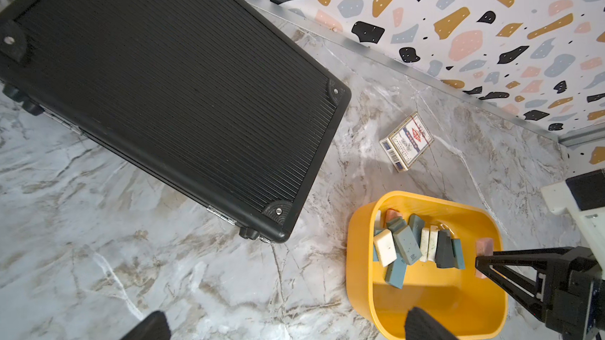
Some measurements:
The side offset from the fingertips to the black case @ x=141, y=51 works out to 0.135 metres to the left.
The approach depth from the fingertips to the black case @ x=141, y=51 is about 0.188 metres.
As shown by the wrist cam, the gripper reaches the black case @ x=141, y=51 in aim by moving up.
